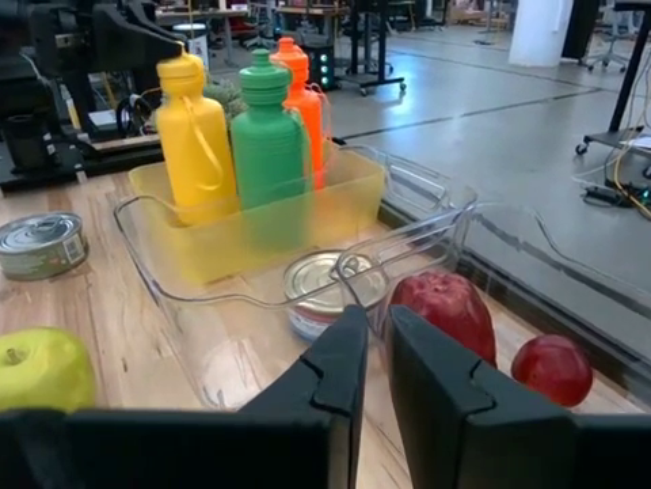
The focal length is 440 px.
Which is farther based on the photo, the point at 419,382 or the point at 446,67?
the point at 446,67

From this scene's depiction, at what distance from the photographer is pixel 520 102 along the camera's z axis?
4477 mm

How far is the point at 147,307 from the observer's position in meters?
0.407

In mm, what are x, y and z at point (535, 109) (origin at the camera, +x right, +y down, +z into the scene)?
(2036, -1310, 4226)

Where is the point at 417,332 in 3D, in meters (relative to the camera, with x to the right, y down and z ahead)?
(0.018, 0.017, 0.086)

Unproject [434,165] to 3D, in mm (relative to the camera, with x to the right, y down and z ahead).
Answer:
(763, -553, 3066)

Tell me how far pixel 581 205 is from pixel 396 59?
4.461 meters

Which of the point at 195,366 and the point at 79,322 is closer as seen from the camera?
the point at 195,366

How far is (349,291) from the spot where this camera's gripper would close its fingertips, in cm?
23.2

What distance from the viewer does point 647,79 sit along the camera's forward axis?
3008 millimetres

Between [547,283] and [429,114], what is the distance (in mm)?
4019

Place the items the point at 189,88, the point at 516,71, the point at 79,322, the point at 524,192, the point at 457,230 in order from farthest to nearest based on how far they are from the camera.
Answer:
the point at 516,71, the point at 524,192, the point at 189,88, the point at 79,322, the point at 457,230

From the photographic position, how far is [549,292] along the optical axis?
372mm

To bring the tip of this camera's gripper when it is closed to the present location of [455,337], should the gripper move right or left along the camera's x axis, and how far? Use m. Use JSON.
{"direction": "right", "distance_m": 0.063}

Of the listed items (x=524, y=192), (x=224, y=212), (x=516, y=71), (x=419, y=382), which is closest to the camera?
(x=419, y=382)

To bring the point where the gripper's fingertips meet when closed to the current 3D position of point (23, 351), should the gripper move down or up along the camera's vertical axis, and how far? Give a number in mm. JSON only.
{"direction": "down", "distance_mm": 46}

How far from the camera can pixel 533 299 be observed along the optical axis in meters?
0.375

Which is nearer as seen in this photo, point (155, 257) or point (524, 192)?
point (155, 257)

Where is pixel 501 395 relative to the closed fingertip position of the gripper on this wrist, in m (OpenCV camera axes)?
(0.012, 0.002, -0.048)

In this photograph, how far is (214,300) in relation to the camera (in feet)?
1.335

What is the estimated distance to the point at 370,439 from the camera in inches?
11.19

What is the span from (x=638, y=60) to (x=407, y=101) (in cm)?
210.8

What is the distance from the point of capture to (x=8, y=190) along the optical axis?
630 mm

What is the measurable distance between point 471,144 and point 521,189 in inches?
33.56

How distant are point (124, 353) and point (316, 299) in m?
0.163

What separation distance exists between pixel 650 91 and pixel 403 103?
209.8cm

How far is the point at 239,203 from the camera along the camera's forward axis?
50.4 centimetres
